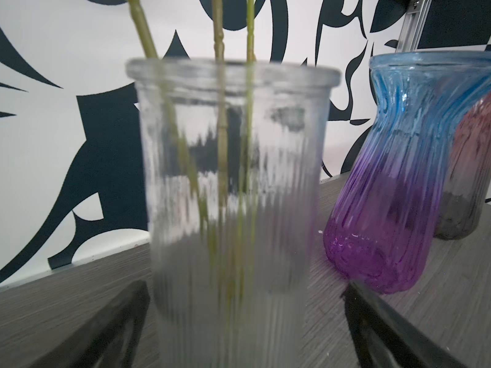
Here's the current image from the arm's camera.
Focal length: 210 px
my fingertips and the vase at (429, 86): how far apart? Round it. 20 centimetres
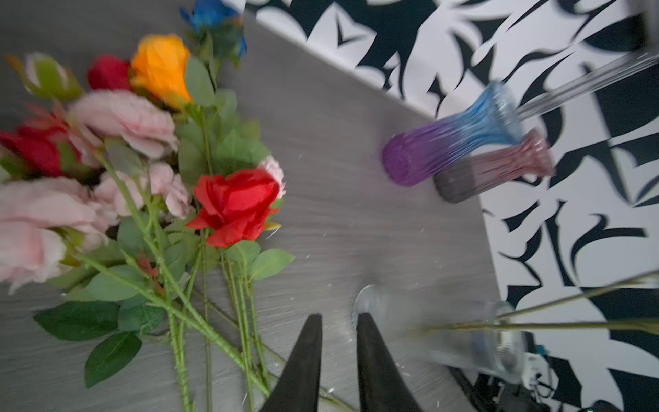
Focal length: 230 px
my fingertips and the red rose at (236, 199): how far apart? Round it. 15 centimetres
